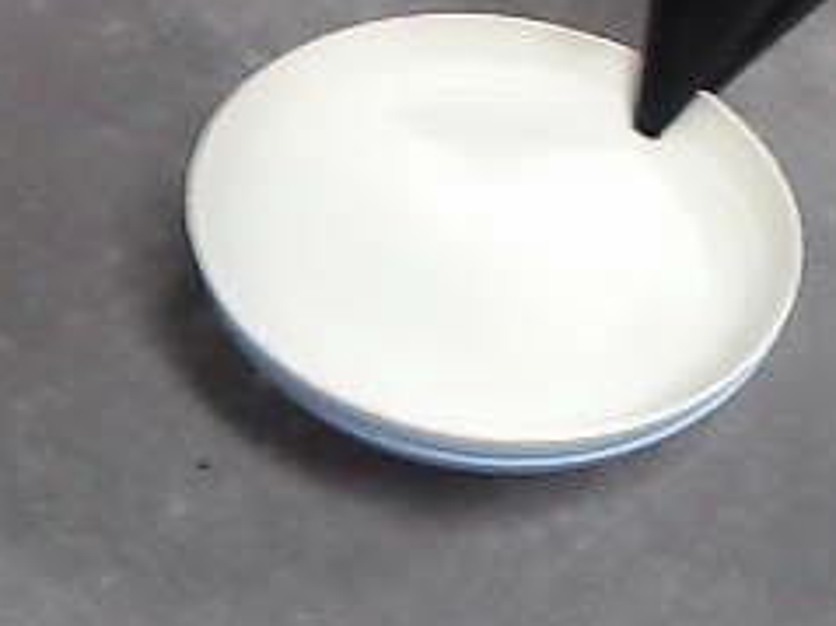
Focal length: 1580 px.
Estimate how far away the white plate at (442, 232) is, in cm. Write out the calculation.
True span ~ 21.5 cm
Edges: (194, 241), (799, 241)
Span in the image = 799 - 194 = 605 px
Depth = focal length * true span / span in the image = 1580 * 21.5 / 605 = 56.1 cm
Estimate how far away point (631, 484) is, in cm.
55.7
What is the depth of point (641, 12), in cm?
72.6
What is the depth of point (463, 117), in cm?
61.5
